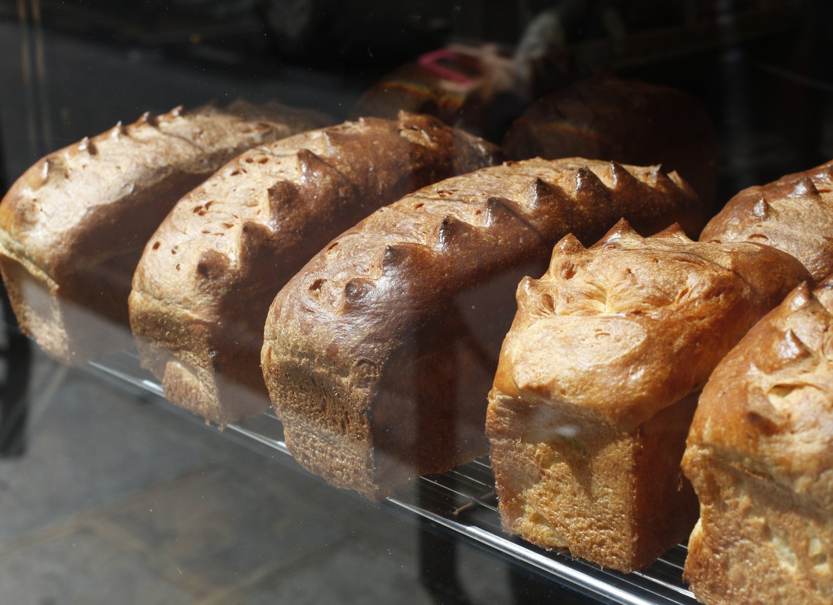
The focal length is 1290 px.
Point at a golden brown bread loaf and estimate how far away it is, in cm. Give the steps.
Position in the image: (432, 311)
Opposite edges: (288, 441), (602, 161)
Span in pixels = √((602 − 288)² + (441 − 161)²) = 421 px
Actual span ≈ 25.0 cm
Distance from the camera = focal length × actual span / span in pixels = 1290 × 25.0 / 421 = 76.6 cm
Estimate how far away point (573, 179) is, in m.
0.82
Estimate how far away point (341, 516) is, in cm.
81.2
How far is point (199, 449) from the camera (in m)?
0.92
